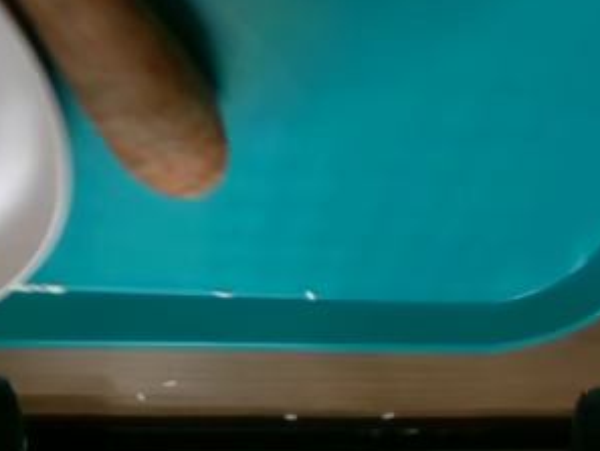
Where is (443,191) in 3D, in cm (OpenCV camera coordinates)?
(4.8, -1.2, 21.9)

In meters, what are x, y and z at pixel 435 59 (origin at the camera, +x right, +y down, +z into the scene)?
(0.036, -0.045, 0.175)

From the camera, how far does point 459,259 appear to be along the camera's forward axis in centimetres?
25.3

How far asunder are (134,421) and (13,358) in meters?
0.081

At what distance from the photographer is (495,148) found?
8.07 inches

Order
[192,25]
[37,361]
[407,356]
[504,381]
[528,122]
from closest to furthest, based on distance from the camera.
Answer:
[192,25]
[528,122]
[37,361]
[407,356]
[504,381]

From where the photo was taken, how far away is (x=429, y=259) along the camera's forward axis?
25.1 centimetres

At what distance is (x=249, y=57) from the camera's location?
0.552ft

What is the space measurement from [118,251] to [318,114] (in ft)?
0.292

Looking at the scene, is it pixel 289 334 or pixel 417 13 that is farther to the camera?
pixel 289 334

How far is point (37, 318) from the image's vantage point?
24.2 cm

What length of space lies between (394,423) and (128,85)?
282mm

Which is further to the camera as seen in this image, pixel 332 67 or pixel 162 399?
pixel 162 399

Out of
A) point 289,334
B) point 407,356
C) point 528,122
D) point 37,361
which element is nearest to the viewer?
point 528,122

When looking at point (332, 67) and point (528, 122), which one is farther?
point (528, 122)

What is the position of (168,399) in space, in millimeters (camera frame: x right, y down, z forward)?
(-64, 83, 324)

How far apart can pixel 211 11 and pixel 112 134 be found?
38 mm

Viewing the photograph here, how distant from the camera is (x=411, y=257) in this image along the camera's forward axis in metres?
0.248

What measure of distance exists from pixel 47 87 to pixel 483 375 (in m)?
0.270

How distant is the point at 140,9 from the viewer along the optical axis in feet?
0.444

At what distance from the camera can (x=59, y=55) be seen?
0.135 meters

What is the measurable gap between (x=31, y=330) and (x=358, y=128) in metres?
0.142

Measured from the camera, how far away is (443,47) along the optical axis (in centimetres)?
17.2
